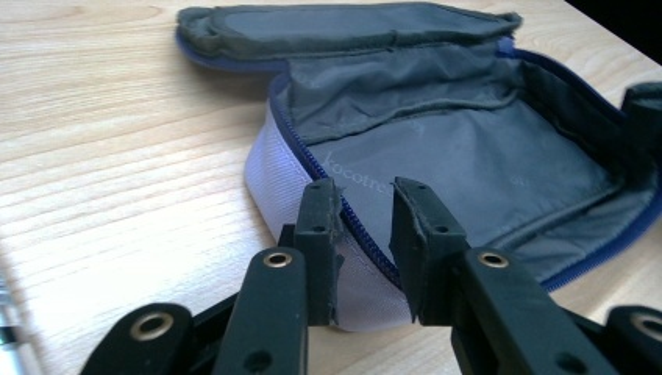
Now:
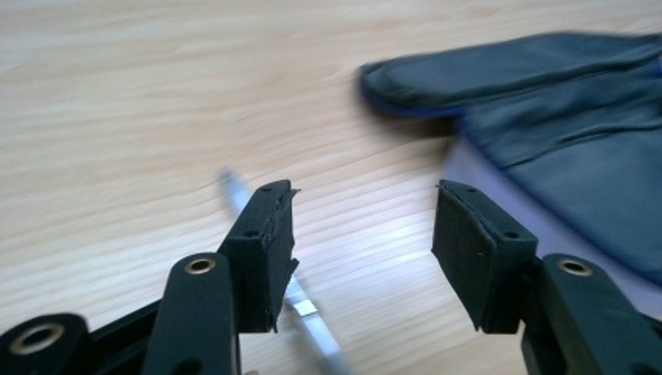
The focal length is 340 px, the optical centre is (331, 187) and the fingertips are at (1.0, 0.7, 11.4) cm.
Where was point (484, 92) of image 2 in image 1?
[310, 47]
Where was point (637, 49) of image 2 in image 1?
[483, 24]
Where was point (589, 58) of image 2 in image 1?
[437, 26]
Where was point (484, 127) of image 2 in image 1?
[307, 90]
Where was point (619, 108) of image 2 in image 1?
[463, 84]
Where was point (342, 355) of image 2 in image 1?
out of view
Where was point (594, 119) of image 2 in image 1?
[436, 93]
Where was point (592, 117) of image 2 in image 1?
[435, 92]
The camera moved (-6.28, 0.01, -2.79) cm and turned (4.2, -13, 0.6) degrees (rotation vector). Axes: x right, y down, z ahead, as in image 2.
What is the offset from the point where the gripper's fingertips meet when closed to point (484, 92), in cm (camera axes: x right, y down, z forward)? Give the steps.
Match in image 1: (310, 47)
Lens distortion: small
With the camera's turn undone = (310, 47) rotated by (-4.2, 13, -0.6) degrees = (386, 74)
Parallax in x = 386 - 484 = -98 px
Pixels from centre = 386 - 331 = 55 px
Depth = (focal length * move right - pixels from centre * move ahead) / parallax = (340 * (-6.28) - 55 * (-2.79)) / (-98) = (-2135.2 - (-153.45)) / (-98) = -1981.75 / (-98) = 20.2 cm
Right of the camera = (x - centre x) * depth / focal length = (484 - 331) * 20.2 / 340 = 9.1 cm
Down from the camera = (y - centre y) * depth / focal length = (92 - 187) * 20.2 / 340 = -5.6 cm
Offset = (right, down, depth) - fingertips = (9.1, -5.6, 20.2) - (1.0, 0.7, 11.4) = (8.1, -6.3, 8.8) cm
Between the fingers? no
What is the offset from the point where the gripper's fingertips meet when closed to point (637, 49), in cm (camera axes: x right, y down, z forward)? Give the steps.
Match in image 1: (483, 24)
Lens distortion: small
With the camera's turn undone = (483, 24) rotated by (-4.2, 13, -0.6) degrees = (578, 31)
Parallax in x = 578 - 637 = -59 px
Pixels from centre = 578 - 331 = 247 px
Depth = (focal length * move right - pixels from centre * move ahead) / parallax = (340 * (-6.28) - 247 * (-2.79)) / (-59) = (-2135.2 - (-689.13)) / (-59) = -1446.07 / (-59) = 24.5 cm
Right of the camera: about 22.3 cm
Down from the camera: about -10.1 cm
Offset = (right, down, depth) - fingertips = (22.3, -10.1, 24.5) - (1.0, 0.7, 11.4) = (21.3, -10.8, 13.1) cm
Between the fingers? no
